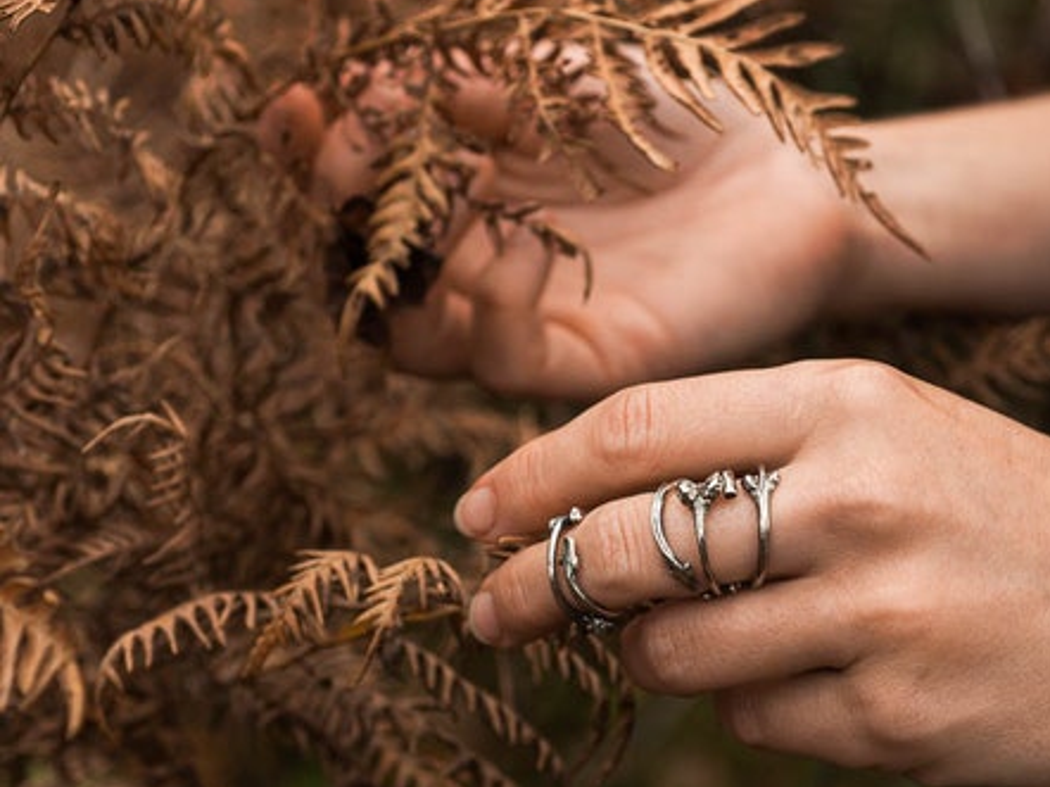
The physical length of the twig-shaped silver ring at (571,578) comes to roughly 0.9 inches.
